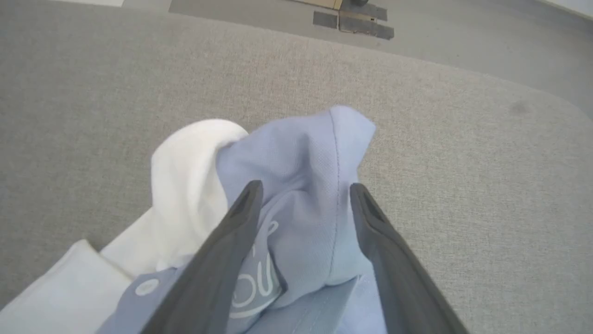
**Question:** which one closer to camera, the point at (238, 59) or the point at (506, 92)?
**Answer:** the point at (238, 59)

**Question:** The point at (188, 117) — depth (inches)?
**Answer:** 7.0 inches

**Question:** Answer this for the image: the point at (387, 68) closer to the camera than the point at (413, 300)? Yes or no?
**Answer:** no

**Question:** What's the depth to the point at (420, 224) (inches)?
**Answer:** 7.3 inches

